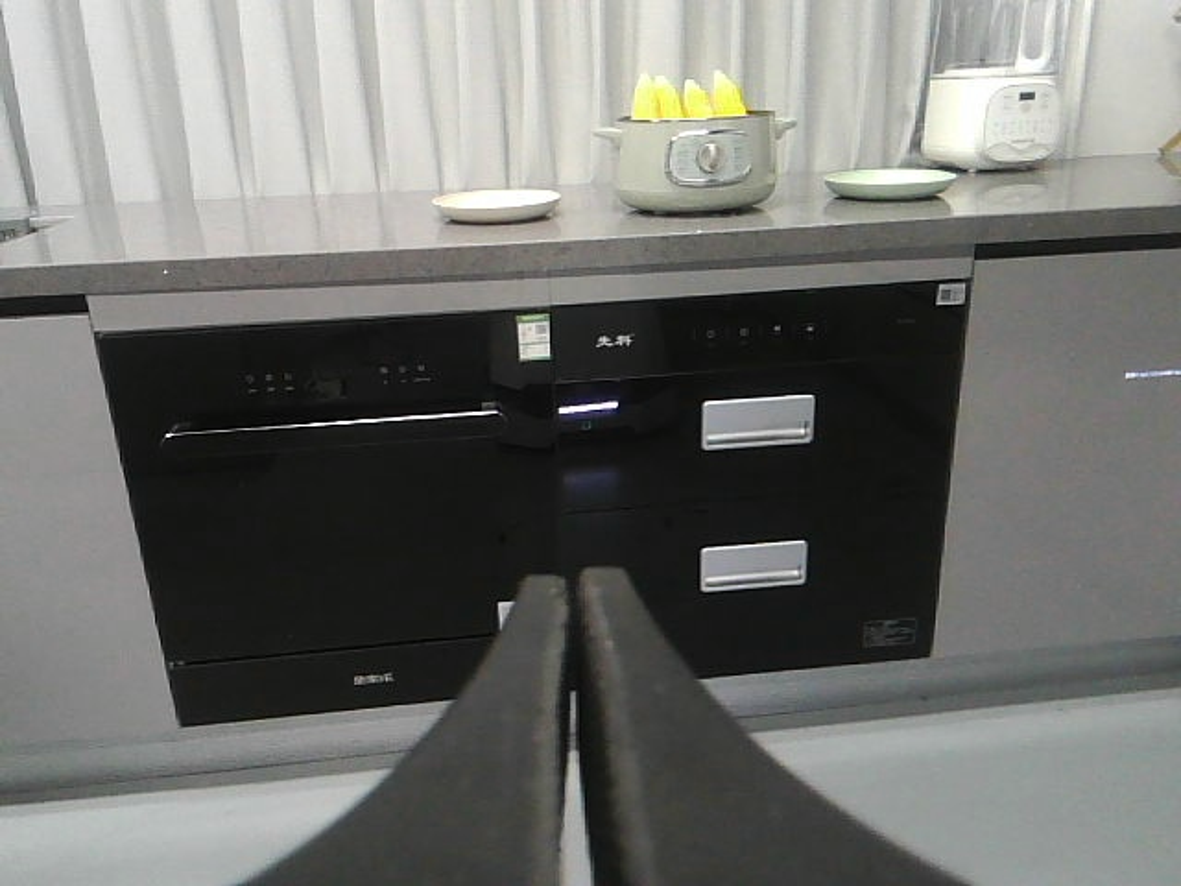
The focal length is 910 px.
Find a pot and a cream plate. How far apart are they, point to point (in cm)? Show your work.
Pot: pixel (711, 165), depth ≈ 128.0 cm
Cream plate: pixel (526, 202), depth ≈ 145.8 cm
Offset across the image ≈ 26.6 cm
Depth offset = 145.8 − 128.0 = 17.8 cm
Total distance = √(offset across the image² + depth offset²) = √(26.6² + 17.8²) = 32.0 cm
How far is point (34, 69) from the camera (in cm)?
166.5
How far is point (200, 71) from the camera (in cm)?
169.2
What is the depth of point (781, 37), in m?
1.766
